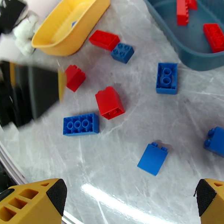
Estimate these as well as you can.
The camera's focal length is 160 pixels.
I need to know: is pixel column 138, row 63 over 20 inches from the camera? no
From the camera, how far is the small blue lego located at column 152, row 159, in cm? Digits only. 20.8
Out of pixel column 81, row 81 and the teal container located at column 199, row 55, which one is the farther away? pixel column 81, row 81
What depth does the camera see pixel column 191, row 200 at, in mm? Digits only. 181
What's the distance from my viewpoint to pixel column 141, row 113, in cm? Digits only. 24.9
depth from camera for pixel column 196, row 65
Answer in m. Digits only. 0.207
